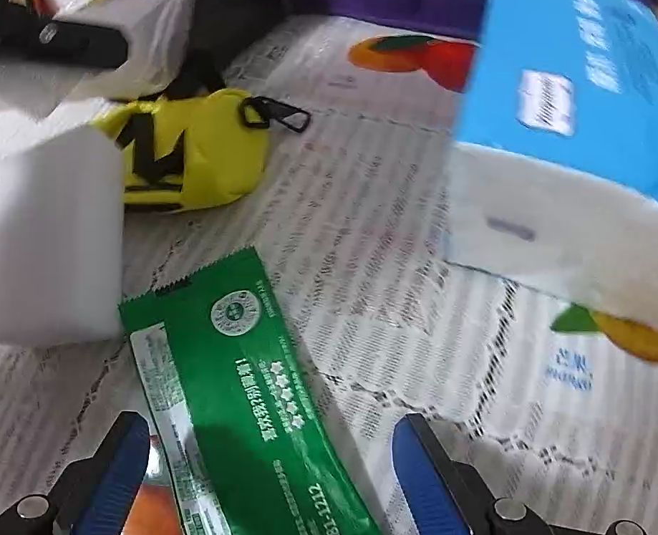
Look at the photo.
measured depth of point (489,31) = 13 cm.
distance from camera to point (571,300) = 14 cm.
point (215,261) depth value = 16 cm.
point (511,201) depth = 11 cm.
